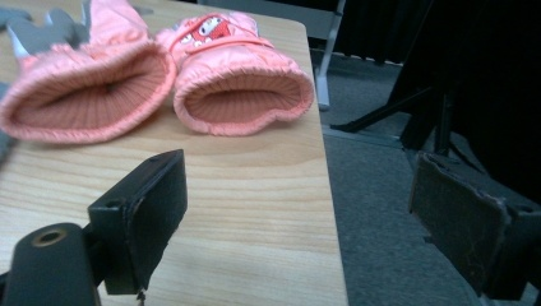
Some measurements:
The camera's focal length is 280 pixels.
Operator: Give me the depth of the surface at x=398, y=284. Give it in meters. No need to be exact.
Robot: 0.78m.
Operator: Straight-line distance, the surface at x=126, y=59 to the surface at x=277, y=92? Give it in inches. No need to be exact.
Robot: My estimate is 4in.
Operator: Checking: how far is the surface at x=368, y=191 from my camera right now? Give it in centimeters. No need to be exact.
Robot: Maybe 104cm.
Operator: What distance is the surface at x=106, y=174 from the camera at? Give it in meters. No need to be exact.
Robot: Its depth is about 0.16m.
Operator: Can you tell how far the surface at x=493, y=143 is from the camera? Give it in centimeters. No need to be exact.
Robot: Close to 94cm.
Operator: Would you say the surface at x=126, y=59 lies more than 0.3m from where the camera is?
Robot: no
